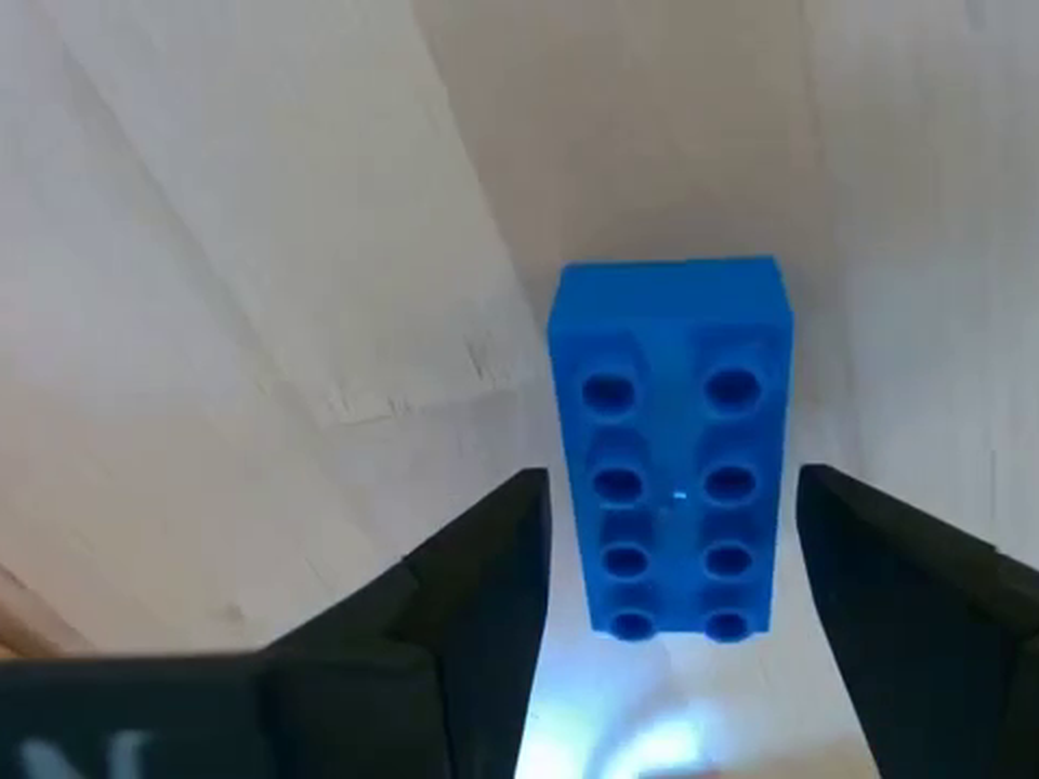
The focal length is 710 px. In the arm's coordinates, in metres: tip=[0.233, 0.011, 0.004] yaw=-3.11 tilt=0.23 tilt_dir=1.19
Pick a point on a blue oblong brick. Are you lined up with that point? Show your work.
Blue oblong brick: pixel (669, 481)
Spot straight below the gripper: (677, 510)
Error right in the image ~ -0.001 m
Error up in the image ~ 0.008 m
Image right, in the arm's axes = (cos(yaw), sin(yaw)) = (cos(-3.11), sin(-3.11)) = (-1.000, -0.032)
Image up, in the arm's axes = (-sin(yaw), cos(yaw)) = (0.032, -1.000)
Move = error right * image right + error up * image up = -0.001 * (-1.000, -0.032) + 0.008 * (0.032, -1.000) = (0.001, -0.008) m
New position = tip + move = (0.233, 0.011) + (0.001, -0.008) = (0.234, 0.003) m
Distance to move = sqrt(0.001**2 + (-0.008)**2) = 0.008 m
Lined up (within 0.02 m)? 0.008 < 0.02, so yes
